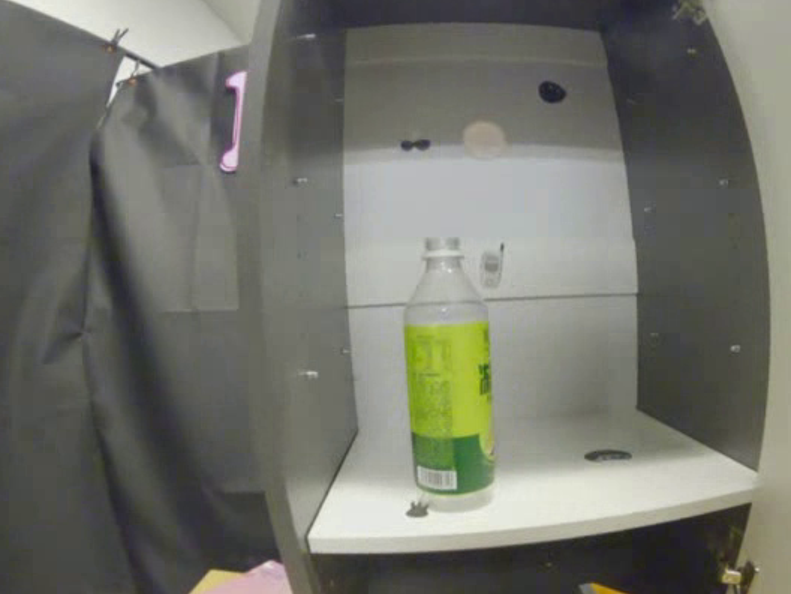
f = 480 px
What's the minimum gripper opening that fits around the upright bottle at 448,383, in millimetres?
Approximately 61 millimetres
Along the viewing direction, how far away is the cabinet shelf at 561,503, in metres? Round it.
Approximately 0.35 metres
